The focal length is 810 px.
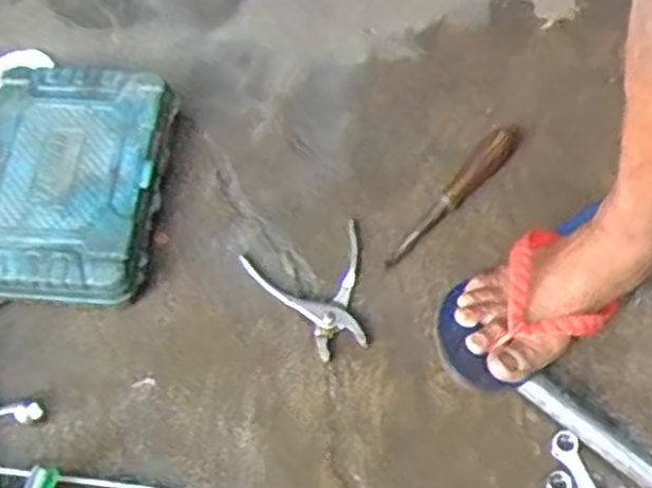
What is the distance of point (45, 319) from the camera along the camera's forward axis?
751 millimetres

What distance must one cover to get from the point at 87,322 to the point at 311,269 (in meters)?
0.214

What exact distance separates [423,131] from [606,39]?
0.760 ft

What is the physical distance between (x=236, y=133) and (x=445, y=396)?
0.337 meters

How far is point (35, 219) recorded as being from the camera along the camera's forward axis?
737 mm

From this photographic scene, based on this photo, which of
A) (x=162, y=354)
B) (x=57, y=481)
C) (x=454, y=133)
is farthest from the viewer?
(x=454, y=133)

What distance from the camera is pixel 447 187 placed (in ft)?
2.624

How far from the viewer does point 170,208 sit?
0.783 m

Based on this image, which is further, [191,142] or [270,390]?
[191,142]

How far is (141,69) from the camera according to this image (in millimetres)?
832

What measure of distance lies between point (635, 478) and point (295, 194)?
15.82 inches

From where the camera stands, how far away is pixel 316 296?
76.0 cm

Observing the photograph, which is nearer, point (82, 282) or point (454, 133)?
point (82, 282)

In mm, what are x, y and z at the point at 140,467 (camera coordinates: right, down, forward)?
(-159, 192, 690)

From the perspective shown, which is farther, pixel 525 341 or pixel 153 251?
pixel 153 251

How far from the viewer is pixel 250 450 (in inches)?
27.34

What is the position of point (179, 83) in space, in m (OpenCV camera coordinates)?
(-0.150, -0.164, 0.836)

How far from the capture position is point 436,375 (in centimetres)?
72.6

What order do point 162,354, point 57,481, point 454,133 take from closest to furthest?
point 57,481 < point 162,354 < point 454,133

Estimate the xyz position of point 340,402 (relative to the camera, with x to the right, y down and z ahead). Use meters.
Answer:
(0.013, 0.141, 0.716)

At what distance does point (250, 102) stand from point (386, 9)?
197 mm

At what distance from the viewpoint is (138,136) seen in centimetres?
76.9

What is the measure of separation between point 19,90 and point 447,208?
0.433m
